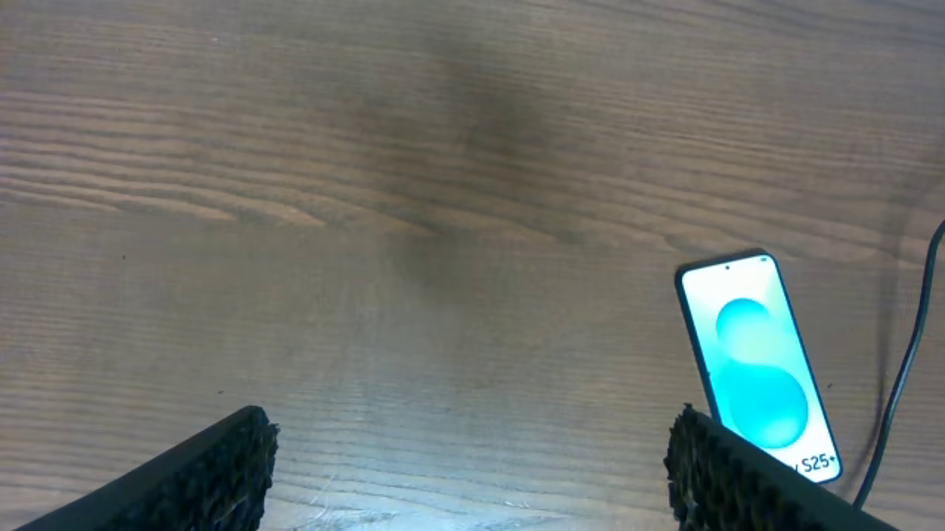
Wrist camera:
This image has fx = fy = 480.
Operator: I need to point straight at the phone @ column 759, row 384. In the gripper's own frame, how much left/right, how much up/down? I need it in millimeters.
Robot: Right: 191 mm / down: 141 mm.
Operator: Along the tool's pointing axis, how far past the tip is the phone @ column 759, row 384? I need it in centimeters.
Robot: About 18.3 cm.
